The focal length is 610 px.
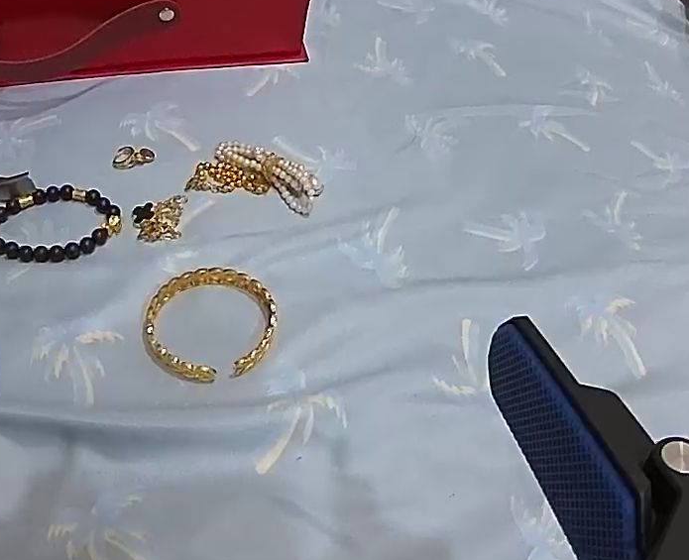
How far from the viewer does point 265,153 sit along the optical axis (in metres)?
0.35

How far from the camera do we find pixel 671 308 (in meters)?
0.32

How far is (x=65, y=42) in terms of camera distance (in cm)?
34.3

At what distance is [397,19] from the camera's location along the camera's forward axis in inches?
18.50

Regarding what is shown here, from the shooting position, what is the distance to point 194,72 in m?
0.39

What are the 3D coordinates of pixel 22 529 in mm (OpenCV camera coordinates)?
(-118, 104, 202)

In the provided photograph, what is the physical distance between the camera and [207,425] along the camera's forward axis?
24.6 centimetres

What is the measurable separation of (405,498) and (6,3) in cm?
34.8

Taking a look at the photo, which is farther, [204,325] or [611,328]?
[611,328]

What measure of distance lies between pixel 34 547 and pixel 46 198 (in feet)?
0.62

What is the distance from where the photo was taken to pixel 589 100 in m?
0.44

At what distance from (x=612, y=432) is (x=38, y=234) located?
0.29 metres

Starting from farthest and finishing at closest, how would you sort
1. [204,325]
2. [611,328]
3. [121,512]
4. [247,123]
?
[247,123] > [611,328] > [204,325] > [121,512]

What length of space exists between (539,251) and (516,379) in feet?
0.80

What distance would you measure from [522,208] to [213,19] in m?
0.23

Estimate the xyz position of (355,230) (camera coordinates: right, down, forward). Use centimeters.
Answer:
(0.6, -2.6, 32.5)

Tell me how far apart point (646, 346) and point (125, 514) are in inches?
10.41

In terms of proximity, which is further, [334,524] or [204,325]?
[204,325]

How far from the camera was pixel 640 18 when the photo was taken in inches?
21.42

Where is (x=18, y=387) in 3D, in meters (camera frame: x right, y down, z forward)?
(-0.137, 0.052, 0.238)

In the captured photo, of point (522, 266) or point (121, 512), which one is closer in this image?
point (121, 512)

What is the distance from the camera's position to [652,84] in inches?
18.82

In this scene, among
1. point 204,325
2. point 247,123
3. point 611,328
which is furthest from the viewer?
point 247,123
